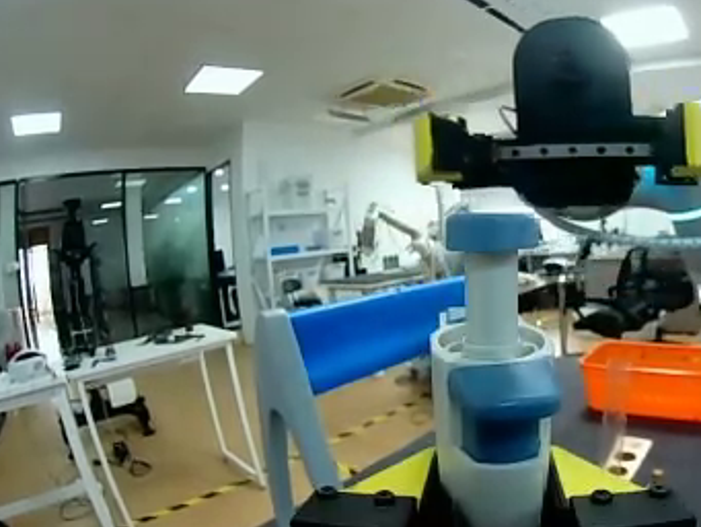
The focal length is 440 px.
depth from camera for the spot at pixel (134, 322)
208.3 in
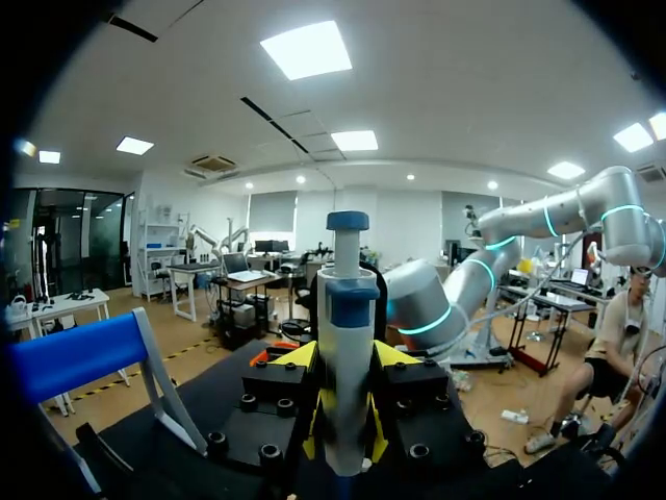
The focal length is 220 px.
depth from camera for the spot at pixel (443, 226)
194.7 in
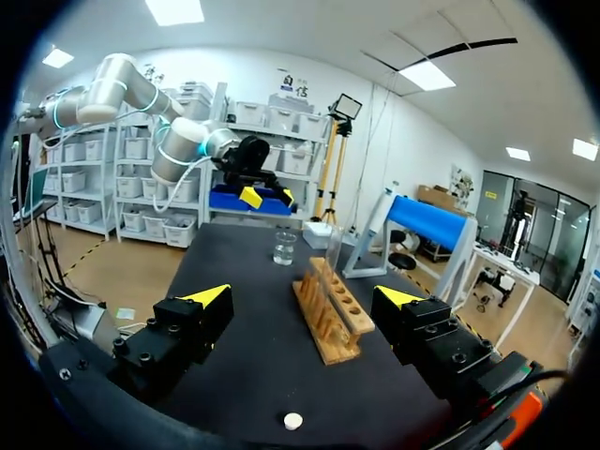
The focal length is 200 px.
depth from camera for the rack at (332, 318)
11.4 in
